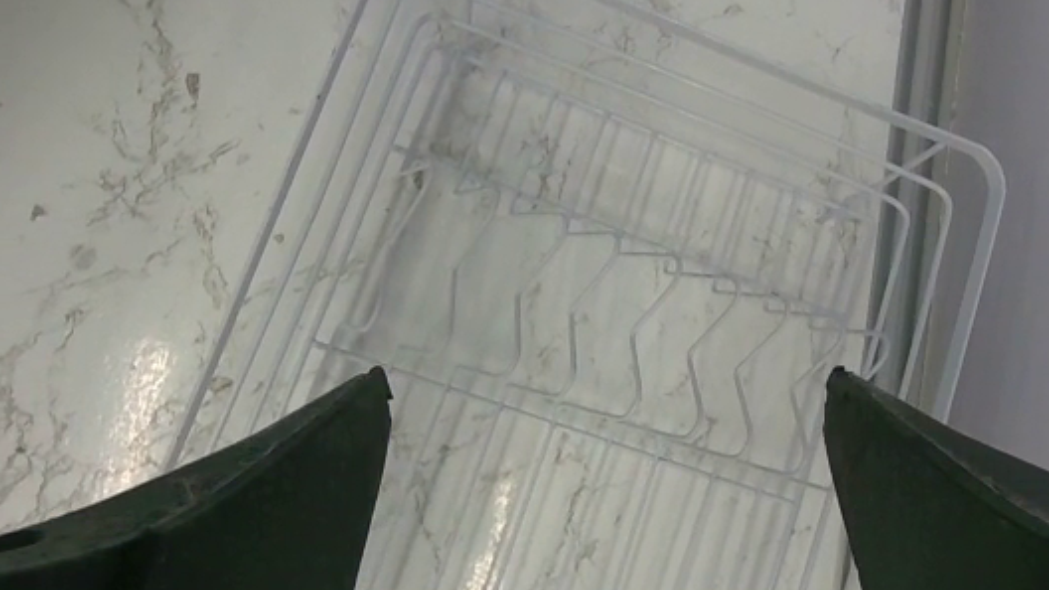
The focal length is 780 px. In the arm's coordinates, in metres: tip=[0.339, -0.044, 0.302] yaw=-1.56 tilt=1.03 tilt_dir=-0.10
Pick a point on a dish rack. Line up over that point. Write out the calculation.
Dish rack: at (567, 211)
Where the gripper would land: (516, 403)
Offset right in the picture ≈ 0.028 m
Offset up in the picture ≈ 0.109 m
Picture right, in the arm's axes = (cos(yaw), sin(yaw)) = (cos(-1.56), sin(-1.56)) = (0.011, -1.000)
Picture up, in the arm's axes = (-sin(yaw), cos(yaw)) = (1.000, 0.011)
Move = offset right * picture right + offset up * picture up = 0.028 * (0.011, -1.000) + 0.109 * (1.000, 0.011) = (0.109, -0.027) m
New position = tip + move = (0.339, -0.044) + (0.109, -0.027) = (0.448, -0.071) m
Length of the move = sqrt(0.109^2 + (-0.027)^2) = 0.112 m
Lined up to begin with (within 0.02 m)? 0.112 >= 0.02, so no
